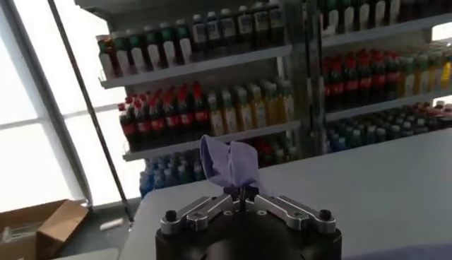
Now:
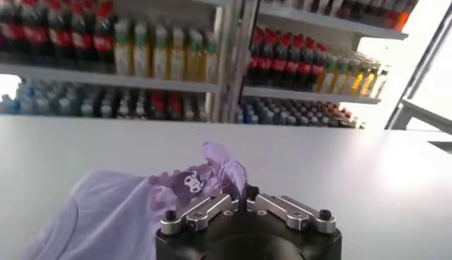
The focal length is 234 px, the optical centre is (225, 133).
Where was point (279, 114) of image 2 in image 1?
[365, 129]
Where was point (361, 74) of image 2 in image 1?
[448, 63]
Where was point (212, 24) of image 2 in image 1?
[276, 72]
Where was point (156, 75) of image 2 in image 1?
[245, 127]
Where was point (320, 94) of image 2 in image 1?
[404, 98]
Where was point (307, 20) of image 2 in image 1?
[368, 36]
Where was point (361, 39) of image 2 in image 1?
[433, 28]
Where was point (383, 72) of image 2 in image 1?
out of view
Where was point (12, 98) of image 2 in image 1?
[146, 174]
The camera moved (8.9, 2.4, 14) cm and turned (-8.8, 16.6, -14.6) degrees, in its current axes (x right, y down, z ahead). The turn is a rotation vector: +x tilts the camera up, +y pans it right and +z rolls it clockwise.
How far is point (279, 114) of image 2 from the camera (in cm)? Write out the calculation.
Match in image 1: (365, 129)
Lens distortion: small
With the camera's turn undone = (365, 129) rotated by (8.8, -16.6, 14.6) degrees = (287, 119)
Disparity in x = 287 - 279 = 8 px, too small to triangulate
Depth by eye ≈ 128.3 cm
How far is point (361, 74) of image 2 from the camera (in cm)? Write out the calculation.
Match in image 1: (448, 63)
Lens distortion: small
With the camera's turn undone = (448, 63) rotated by (8.8, -16.6, 14.6) degrees = (362, 83)
Disparity in y = 83 - 74 = 9 px, too small to triangulate
Depth by eye ≈ 122.8 cm
